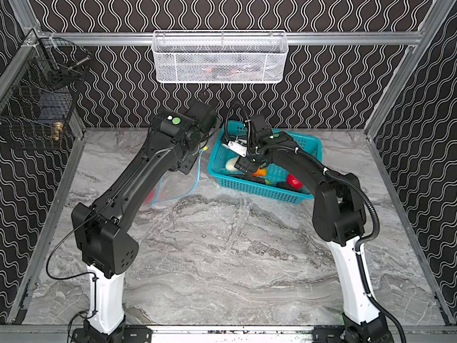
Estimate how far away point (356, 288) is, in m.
0.643
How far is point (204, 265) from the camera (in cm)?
88.9
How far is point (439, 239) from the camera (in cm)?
88.3
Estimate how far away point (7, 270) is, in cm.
82.7
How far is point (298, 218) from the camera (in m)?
0.983
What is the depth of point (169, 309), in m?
0.819
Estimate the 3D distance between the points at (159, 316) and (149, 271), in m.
0.126
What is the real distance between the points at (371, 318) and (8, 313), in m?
0.929
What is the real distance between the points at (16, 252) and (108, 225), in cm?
59.0
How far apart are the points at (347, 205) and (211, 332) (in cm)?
47.2
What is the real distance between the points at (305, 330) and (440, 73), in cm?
82.4
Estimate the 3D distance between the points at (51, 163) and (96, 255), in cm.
68.0
